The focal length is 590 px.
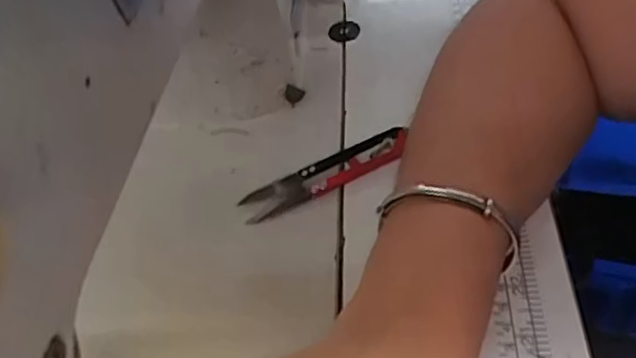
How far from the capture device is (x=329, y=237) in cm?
31.2

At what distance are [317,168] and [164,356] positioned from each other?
130 millimetres

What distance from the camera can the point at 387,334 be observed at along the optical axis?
215 mm

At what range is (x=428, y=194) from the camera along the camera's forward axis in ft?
0.819

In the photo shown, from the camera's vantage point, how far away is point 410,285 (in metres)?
0.225

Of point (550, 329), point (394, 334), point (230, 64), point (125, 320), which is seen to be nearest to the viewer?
point (394, 334)

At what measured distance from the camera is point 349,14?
43.4 cm

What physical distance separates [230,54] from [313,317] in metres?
0.153

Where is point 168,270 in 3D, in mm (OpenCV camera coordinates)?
(-81, 50, 317)

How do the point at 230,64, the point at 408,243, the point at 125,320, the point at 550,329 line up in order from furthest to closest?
the point at 230,64 > the point at 125,320 > the point at 550,329 > the point at 408,243

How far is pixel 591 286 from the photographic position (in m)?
0.746

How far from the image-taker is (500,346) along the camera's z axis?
268 mm

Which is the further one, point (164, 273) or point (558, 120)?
point (164, 273)

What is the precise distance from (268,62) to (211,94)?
41 millimetres

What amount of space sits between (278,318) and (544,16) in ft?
0.653

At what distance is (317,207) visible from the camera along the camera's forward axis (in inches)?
12.75

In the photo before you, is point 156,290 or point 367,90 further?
point 367,90

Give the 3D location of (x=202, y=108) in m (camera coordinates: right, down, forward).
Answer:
(-0.071, -0.043, 0.362)

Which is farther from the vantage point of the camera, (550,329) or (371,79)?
(371,79)

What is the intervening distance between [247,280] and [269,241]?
2.5 cm

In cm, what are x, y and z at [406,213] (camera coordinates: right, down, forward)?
(3.8, 1.5, 24.9)

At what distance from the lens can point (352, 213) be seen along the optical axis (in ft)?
1.061

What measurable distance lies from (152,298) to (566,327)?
0.206 metres
